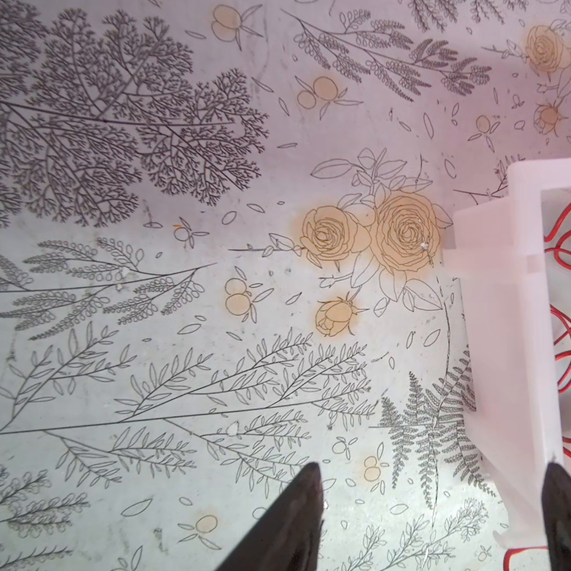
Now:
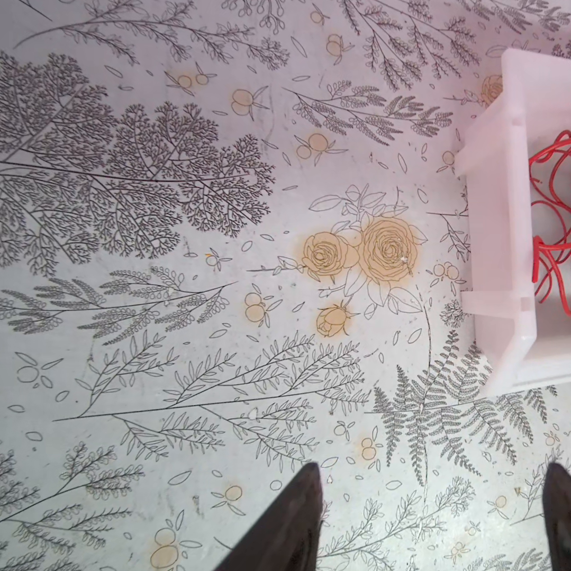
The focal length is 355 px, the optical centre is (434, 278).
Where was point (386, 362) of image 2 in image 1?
[397, 368]
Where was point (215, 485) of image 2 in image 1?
[183, 515]
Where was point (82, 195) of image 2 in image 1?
out of view
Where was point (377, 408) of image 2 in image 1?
[383, 422]
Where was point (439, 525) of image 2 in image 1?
[447, 552]
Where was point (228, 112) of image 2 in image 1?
[207, 35]
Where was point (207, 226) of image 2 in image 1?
[176, 188]
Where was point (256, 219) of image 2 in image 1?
[242, 184]
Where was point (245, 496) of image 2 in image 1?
[221, 527]
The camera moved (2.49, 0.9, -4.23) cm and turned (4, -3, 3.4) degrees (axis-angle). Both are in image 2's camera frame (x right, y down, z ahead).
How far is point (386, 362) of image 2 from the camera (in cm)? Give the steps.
Same point in image 1: (397, 368)
Lens distortion: small, but non-square pixels can throw off triangulation
Depth ≈ 23.7 cm
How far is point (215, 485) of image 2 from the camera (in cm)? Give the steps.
Same point in image 1: (183, 515)
Lens distortion: small, but non-square pixels can throw off triangulation
Depth ≈ 20.3 cm
